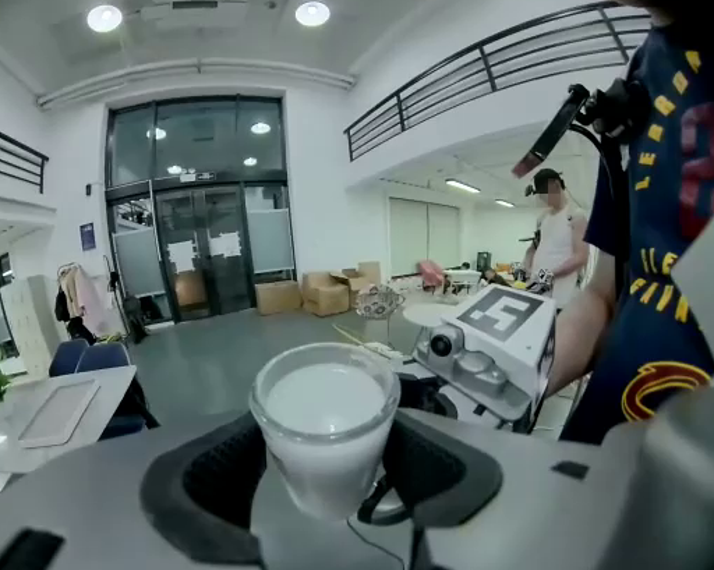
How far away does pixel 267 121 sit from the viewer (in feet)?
11.909

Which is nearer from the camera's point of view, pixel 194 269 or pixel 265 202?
pixel 194 269

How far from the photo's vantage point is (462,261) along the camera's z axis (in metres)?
7.324

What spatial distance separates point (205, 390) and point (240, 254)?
284.9 centimetres

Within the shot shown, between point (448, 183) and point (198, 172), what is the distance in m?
4.756

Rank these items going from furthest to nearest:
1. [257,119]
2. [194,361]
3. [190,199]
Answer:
[257,119] → [190,199] → [194,361]

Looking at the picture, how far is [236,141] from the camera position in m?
3.364

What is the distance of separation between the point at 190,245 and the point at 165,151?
194.4cm

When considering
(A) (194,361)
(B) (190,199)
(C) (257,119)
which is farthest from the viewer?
(C) (257,119)

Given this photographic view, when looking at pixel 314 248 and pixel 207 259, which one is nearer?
pixel 207 259

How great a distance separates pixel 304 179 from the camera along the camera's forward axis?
12.922ft

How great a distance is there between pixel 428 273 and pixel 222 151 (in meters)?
5.542

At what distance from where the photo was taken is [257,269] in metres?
3.942

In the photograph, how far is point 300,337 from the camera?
270.8 centimetres

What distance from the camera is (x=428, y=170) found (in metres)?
3.907

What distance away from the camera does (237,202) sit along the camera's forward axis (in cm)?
354.3

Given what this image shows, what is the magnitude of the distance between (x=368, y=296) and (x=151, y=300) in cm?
400.8

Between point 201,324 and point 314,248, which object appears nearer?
point 201,324

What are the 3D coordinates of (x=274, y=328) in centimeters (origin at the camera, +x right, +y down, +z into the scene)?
(-127.6, 66.1, 302.7)

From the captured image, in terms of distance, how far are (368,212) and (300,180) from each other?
1.716 meters

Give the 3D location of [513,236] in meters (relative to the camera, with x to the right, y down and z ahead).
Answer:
(5.462, -1.767, 6.624)

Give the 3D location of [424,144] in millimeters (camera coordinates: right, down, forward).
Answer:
(997, -1999, 2733)

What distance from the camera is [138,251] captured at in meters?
2.587
